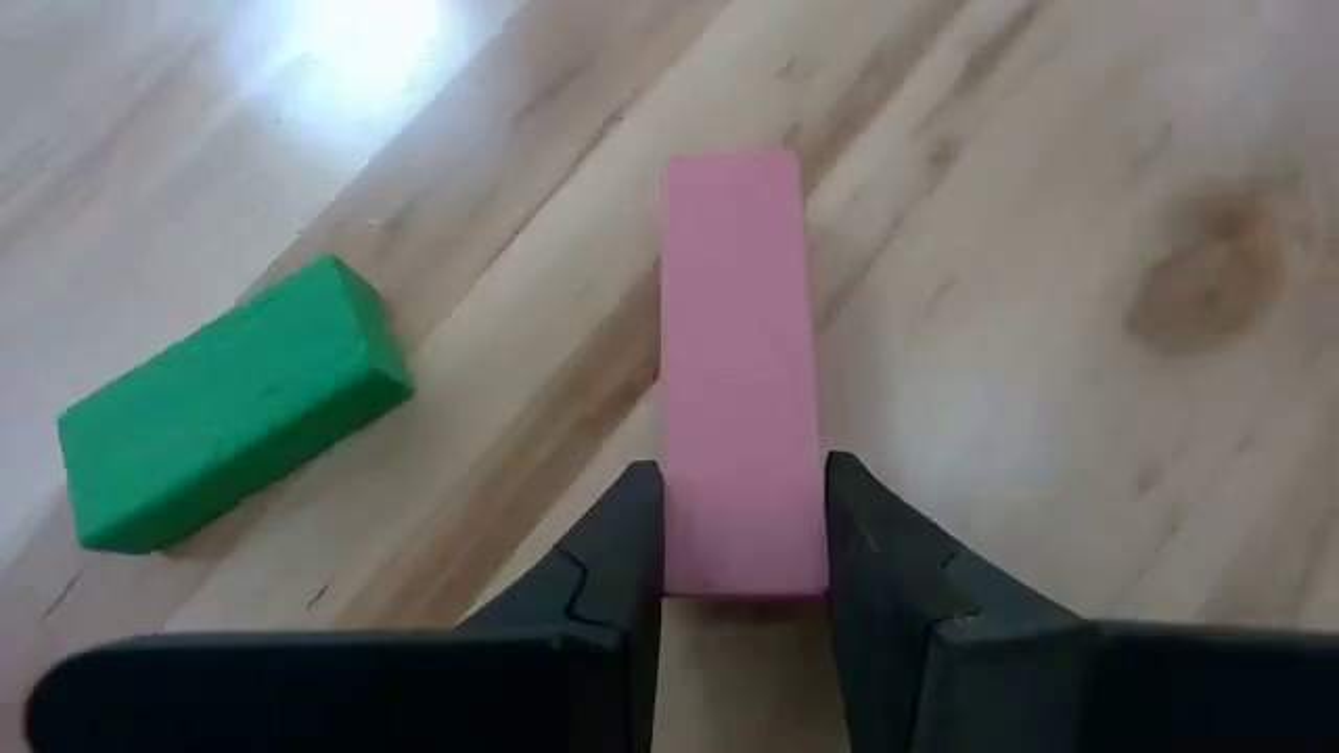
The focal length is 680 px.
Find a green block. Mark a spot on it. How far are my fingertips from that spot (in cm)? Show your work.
Where the fingertips would meet: at (736, 501), depth ≈ 11.0 cm
Green block: at (227, 431), depth ≈ 11.4 cm
Ahead = object depth - fingertip depth = 11.4 - 11.0 = 0.4 cm
Right of the fingertips ≈ -8.6 cm
Down from the fingertips ≈ -1.1 cm
Total distance = sqrt(ahead^2 + right^2 + down^2) = sqrt(0.4^2 + (-8.6)^2 + (-1.1)^2) = 8.7 cm
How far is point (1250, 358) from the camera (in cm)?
10.0
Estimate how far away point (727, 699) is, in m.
0.100
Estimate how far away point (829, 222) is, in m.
0.119
